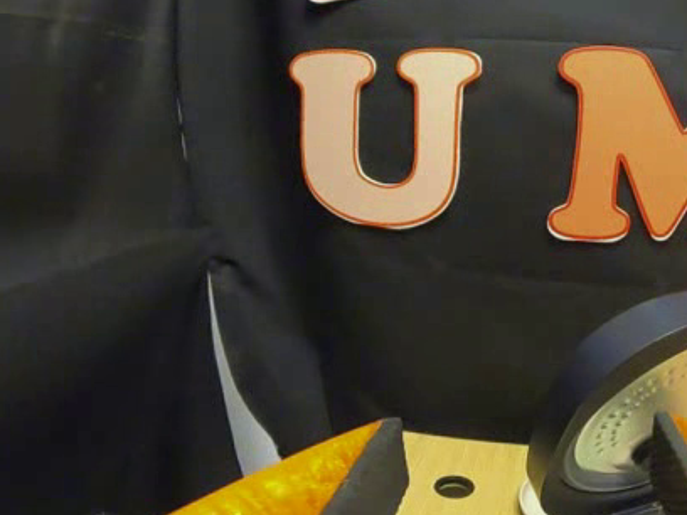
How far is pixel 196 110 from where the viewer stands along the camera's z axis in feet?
3.249

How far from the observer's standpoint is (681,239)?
681 mm

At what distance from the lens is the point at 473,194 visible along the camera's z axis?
80.6 centimetres

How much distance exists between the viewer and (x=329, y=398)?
1.151 m

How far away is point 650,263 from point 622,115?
0.263m

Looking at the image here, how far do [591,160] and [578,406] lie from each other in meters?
0.522

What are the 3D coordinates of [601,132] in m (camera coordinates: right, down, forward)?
(0.368, -0.206, 0.689)

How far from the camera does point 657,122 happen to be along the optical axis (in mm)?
649

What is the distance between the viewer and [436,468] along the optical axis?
795mm

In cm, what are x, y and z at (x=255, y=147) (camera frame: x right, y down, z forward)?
(-17.6, -22.9, 100.2)

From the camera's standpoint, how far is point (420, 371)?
3.106 feet

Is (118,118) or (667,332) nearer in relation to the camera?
(667,332)

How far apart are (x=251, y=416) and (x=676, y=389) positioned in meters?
0.955

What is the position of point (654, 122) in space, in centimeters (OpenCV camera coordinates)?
(43.8, -22.1, 65.2)

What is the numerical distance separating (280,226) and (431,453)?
1.781ft

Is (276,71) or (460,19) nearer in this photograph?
(460,19)

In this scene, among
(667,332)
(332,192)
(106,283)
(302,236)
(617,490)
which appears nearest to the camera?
(667,332)

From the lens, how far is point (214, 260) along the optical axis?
1075 mm

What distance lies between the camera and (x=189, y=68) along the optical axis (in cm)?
97.2

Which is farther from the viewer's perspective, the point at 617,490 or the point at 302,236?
the point at 302,236

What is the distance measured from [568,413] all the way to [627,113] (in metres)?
0.557

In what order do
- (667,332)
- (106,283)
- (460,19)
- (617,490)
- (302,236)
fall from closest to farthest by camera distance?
(667,332), (617,490), (460,19), (106,283), (302,236)

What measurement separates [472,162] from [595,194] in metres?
0.197
